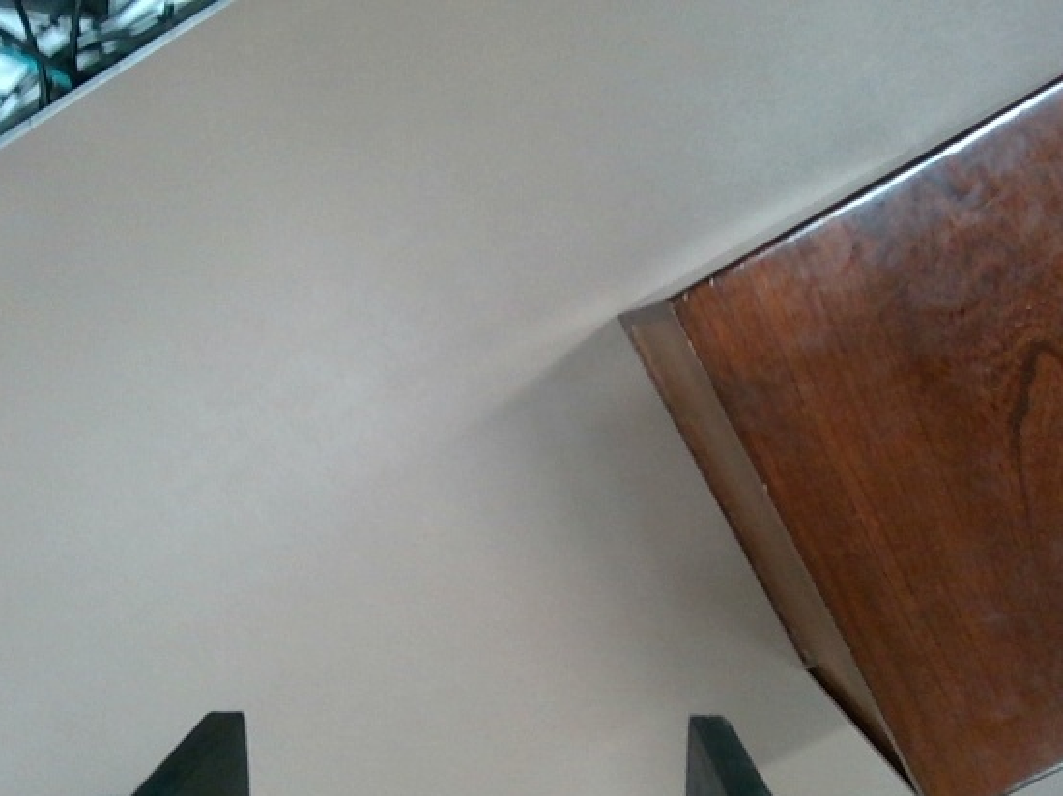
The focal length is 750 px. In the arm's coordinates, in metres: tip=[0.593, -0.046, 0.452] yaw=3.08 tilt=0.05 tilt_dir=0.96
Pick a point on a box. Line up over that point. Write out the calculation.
Box: at (936, 427)
Where the gripper would land: (518, 472)
Gap right in the image ≈ 0.227 m
Gap up in the image ≈ 0.050 m
Image right, in the arm's axes = (cos(yaw), sin(yaw)) = (cos(3.08), sin(3.08)) = (-0.998, 0.062)
Image up, in the arm's axes = (-sin(yaw), cos(yaw)) = (-0.062, -0.998)
Move = gap right * image right + gap up * image up = 0.227 * (-0.998, 0.062) + 0.050 * (-0.062, -0.998) = (-0.230, -0.036) m
Goal = tip + move = (0.593, -0.046) + (-0.230, -0.036) = (0.363, -0.082) m
Length of the move = sqrt((-0.230)^2 + (-0.036)^2) = 0.233 m
Lined up before moving (within 0.02 m)? 0.233 >= 0.02, so no
